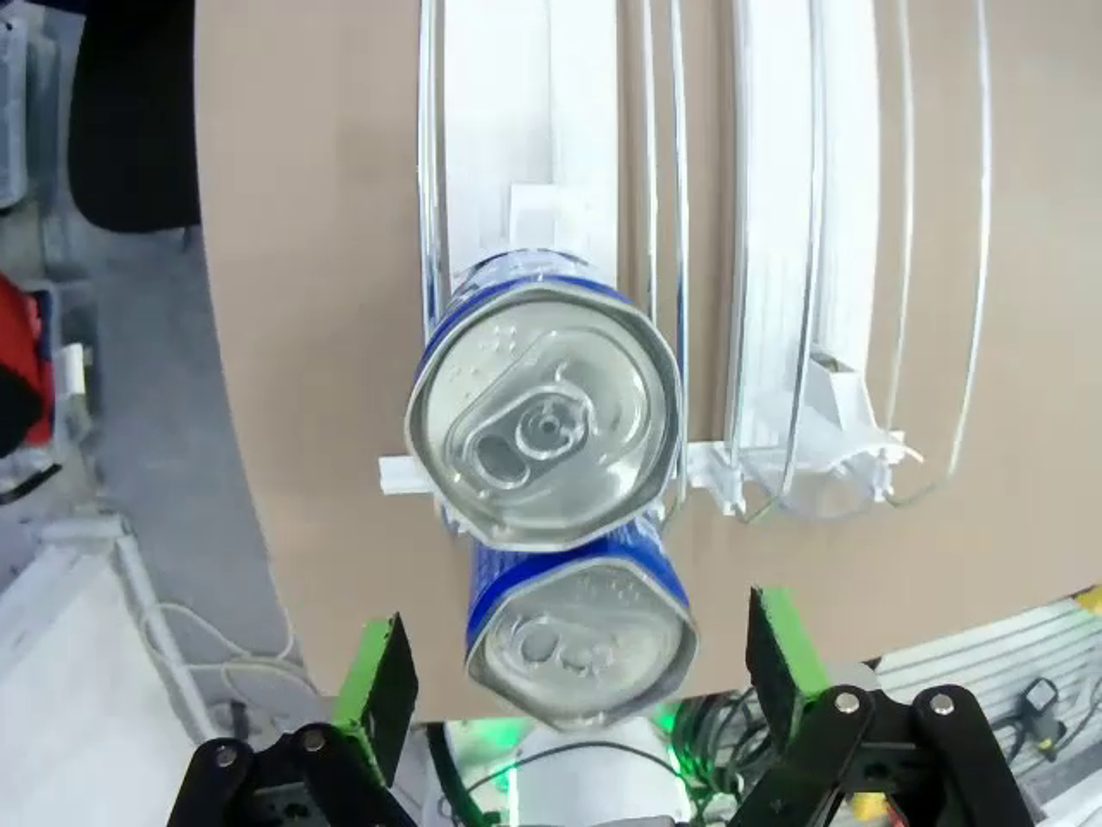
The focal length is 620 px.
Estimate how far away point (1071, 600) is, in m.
0.554
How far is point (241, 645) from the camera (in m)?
1.379
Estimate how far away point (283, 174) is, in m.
0.216
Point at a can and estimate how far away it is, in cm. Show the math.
Location: (544, 422)
Endpoints: (450, 510), (631, 307)
Span in pixels = √((631 − 450)² + (510 − 307)²) = 272 px
Real span ≈ 5.0 cm
Distance = focal length × real span ÷ span in pixels = 620 × 5.0 ÷ 272 = 11.4 cm
